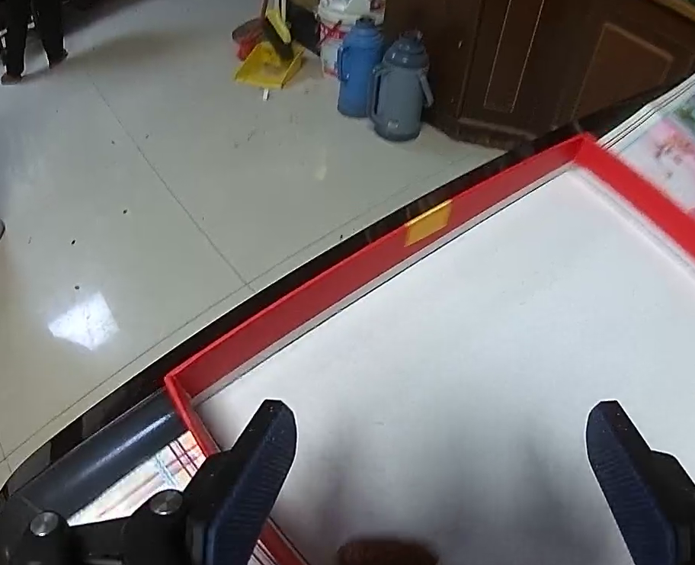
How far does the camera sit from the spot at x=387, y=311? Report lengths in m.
roughly 0.19m
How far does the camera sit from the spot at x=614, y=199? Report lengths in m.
roughly 0.24m
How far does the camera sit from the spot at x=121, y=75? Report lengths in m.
roughly 1.85m
